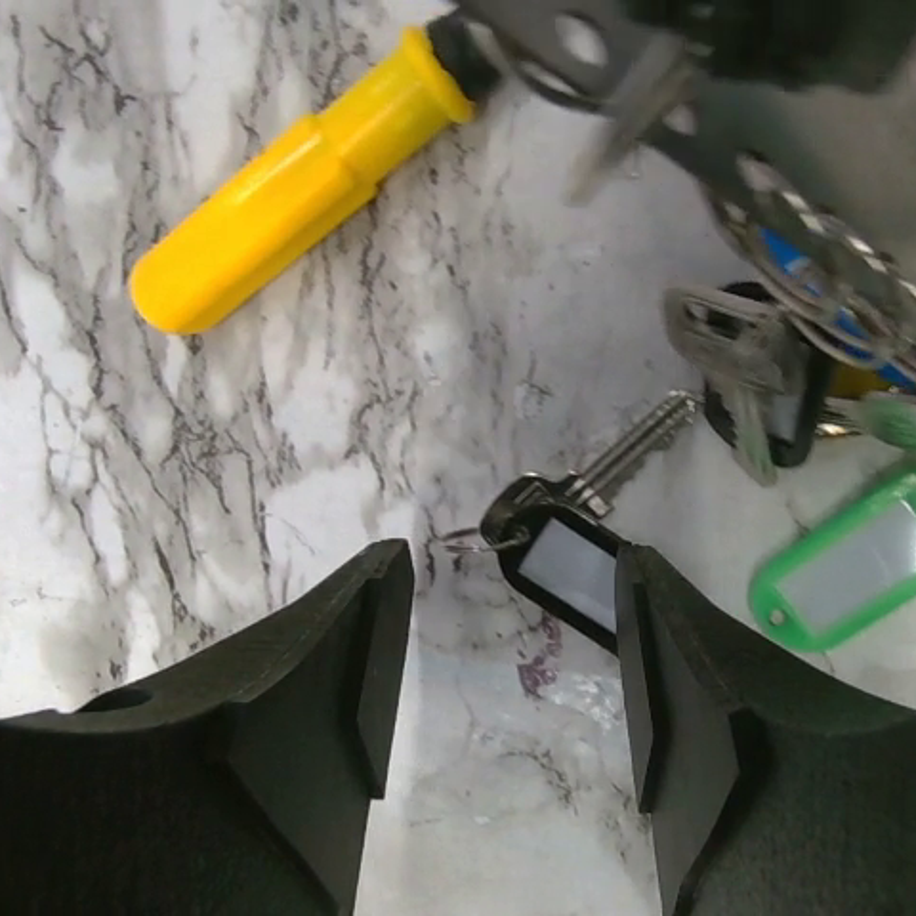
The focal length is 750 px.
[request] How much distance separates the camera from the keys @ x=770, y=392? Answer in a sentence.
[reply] Measured from the camera, the keys @ x=770, y=392 is 12.1 cm away.
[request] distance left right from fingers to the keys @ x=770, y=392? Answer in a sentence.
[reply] The side offset from the fingertips to the keys @ x=770, y=392 works out to 4.3 cm to the right.
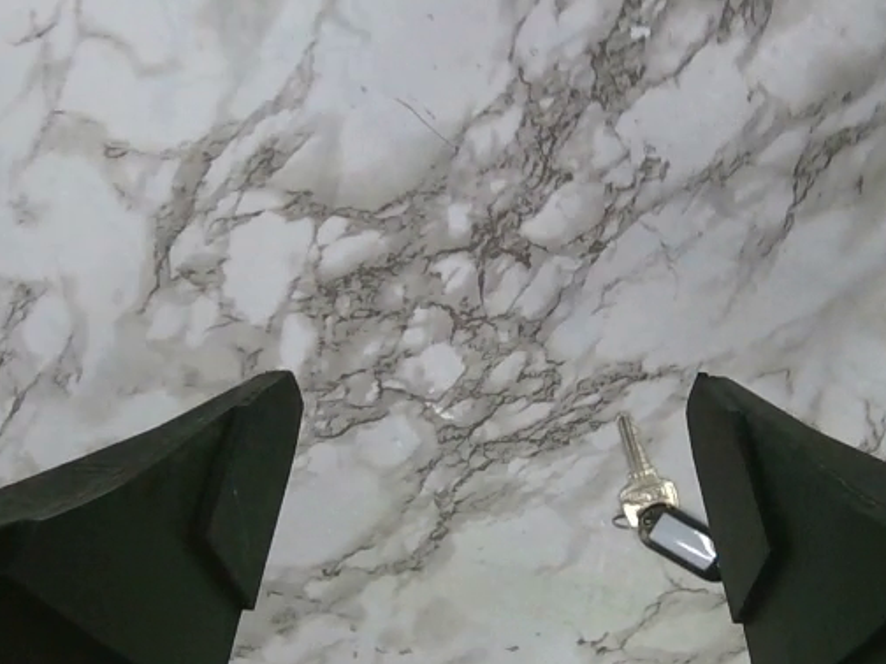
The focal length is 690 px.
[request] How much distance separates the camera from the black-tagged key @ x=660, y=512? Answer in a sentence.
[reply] Measured from the camera, the black-tagged key @ x=660, y=512 is 31.1 cm away.
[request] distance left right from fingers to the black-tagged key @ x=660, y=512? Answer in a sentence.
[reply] The side offset from the fingertips to the black-tagged key @ x=660, y=512 works out to 6.8 cm to the right.
